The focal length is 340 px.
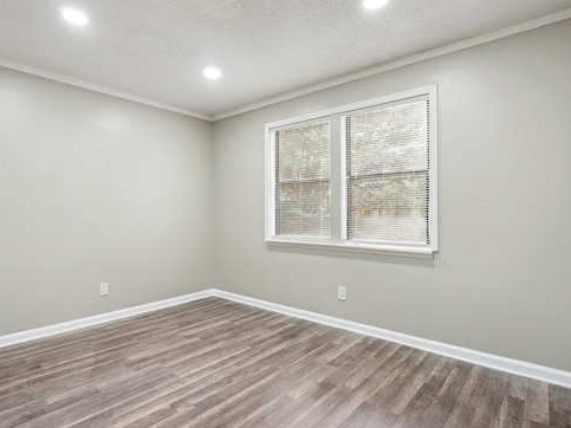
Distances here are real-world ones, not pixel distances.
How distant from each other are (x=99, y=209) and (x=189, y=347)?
1.82 metres

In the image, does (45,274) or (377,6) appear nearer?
(377,6)

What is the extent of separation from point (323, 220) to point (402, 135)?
1.19 m

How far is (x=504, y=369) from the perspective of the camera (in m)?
2.76

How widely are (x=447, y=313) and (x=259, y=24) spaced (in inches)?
110

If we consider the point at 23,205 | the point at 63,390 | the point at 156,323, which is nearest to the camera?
the point at 63,390

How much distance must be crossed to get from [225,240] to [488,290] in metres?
3.14

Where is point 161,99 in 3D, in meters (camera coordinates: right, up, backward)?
(-1.55, 1.41, -4.11)

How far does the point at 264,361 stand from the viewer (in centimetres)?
278

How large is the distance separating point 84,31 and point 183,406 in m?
2.82

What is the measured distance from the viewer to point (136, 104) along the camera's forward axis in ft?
13.0

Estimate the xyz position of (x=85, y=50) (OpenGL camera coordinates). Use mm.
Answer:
(-1724, 1409, -2808)

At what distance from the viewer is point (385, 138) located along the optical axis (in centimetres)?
345

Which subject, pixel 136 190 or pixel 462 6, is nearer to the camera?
pixel 462 6

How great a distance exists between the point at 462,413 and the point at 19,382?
9.80 feet

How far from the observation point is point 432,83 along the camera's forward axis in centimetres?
315

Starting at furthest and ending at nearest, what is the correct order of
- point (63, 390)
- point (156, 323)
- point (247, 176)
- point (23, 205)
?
point (247, 176) → point (156, 323) → point (23, 205) → point (63, 390)

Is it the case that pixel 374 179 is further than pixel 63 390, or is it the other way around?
pixel 374 179

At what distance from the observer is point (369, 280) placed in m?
3.47

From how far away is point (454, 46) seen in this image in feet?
9.92

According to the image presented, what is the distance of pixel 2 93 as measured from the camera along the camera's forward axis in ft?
9.47

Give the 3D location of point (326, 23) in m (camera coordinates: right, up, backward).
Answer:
(0.30, 1.42, -2.62)

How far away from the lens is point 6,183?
2.89m
